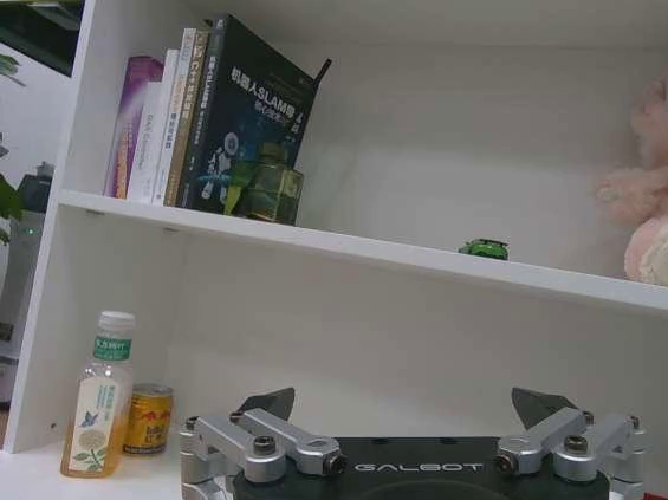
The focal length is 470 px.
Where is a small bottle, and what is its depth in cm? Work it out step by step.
Position in the image: (96, 436)
Edges: (87, 476), (121, 313)
Size in the image = √((121 - 87)² + (476 - 313)²) = 167 px
Actual size ≈ 20.3 cm
Depth = focal length · actual size / size in the image = 470 · 20.3 / 167 = 57.1 cm
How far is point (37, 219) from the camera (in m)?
2.332
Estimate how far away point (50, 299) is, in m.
0.601
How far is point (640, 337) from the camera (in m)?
0.584
